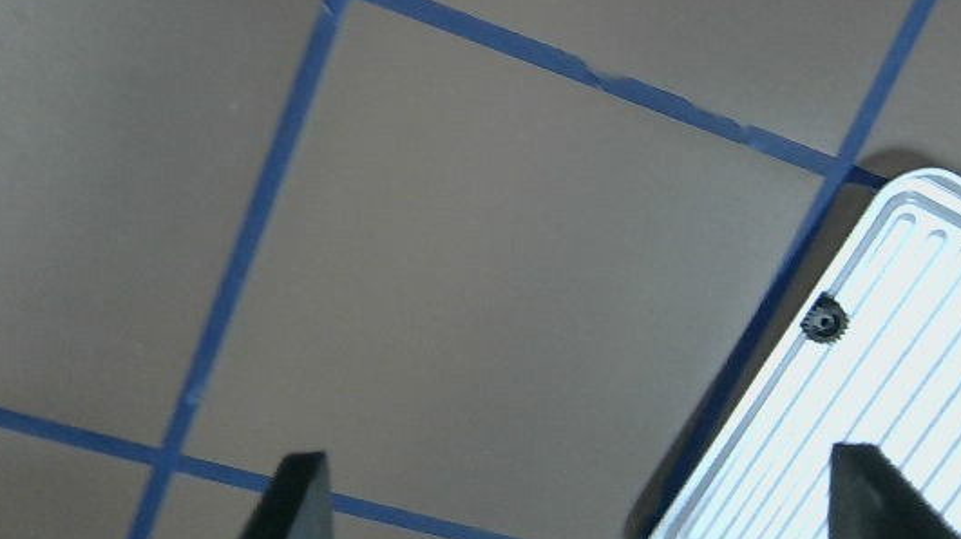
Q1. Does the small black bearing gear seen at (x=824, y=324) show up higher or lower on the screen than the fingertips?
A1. higher

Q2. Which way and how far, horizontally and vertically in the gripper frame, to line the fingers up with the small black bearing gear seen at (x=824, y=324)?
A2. right 13.2 centimeters; down 4.1 centimeters

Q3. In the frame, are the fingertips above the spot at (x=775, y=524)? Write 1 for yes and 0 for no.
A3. 1

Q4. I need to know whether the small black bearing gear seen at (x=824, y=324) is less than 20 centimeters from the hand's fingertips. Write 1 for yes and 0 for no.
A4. 0

